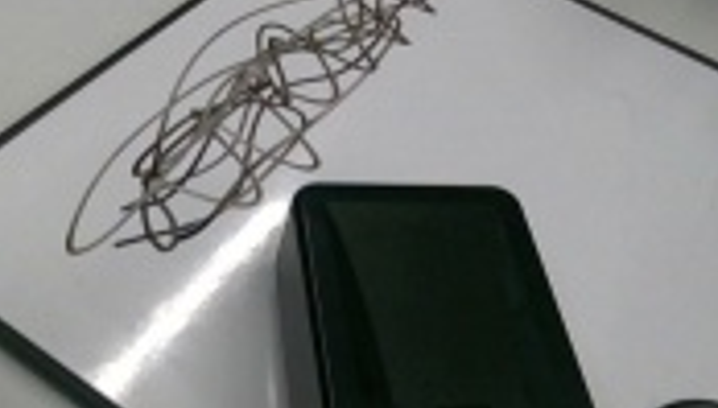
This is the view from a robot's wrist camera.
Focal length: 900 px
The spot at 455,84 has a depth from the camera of 10.2 inches.
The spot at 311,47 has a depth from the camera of 10.1 inches.
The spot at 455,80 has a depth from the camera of 10.2 inches.
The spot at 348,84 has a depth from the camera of 9.8 inches.
